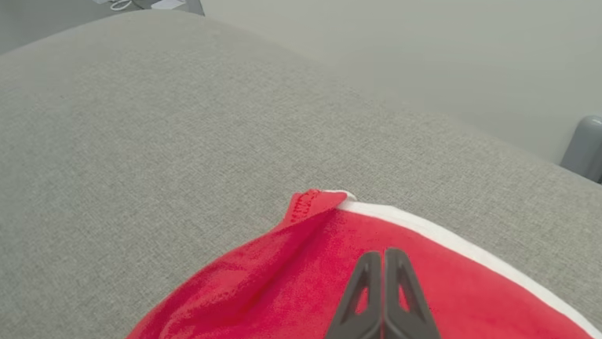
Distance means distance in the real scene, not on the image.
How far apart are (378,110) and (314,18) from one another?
554 millimetres

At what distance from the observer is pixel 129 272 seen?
0.213 meters

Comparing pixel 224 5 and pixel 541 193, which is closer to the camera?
pixel 541 193

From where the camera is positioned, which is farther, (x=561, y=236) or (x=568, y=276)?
(x=561, y=236)

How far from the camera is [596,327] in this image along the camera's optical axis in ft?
0.498

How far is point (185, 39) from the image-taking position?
1.478 ft

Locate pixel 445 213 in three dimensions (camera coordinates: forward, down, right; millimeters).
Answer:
(217, 25, 84)

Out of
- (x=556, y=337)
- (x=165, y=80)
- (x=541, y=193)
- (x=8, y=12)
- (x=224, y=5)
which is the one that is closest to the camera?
(x=556, y=337)

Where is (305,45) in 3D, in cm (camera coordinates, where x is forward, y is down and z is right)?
(87.2, -25.9, 1.4)

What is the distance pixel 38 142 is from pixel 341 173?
22.3 cm

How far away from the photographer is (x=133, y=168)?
0.279 meters

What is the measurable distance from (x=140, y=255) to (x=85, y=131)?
0.144m

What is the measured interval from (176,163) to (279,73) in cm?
14.2

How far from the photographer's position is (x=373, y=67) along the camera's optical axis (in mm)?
755

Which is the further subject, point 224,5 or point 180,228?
point 224,5

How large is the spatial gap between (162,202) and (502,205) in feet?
0.677

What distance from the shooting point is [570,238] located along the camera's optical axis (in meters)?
0.195

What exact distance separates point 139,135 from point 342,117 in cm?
14.8

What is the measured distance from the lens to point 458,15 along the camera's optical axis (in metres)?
0.566

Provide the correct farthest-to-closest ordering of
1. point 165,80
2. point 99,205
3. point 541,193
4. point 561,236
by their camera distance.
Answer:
point 165,80 → point 99,205 → point 541,193 → point 561,236

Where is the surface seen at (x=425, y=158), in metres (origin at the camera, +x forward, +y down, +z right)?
(0.261, -0.008, 0.085)

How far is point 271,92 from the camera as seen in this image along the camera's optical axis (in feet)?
1.134

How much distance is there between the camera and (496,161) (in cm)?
26.0
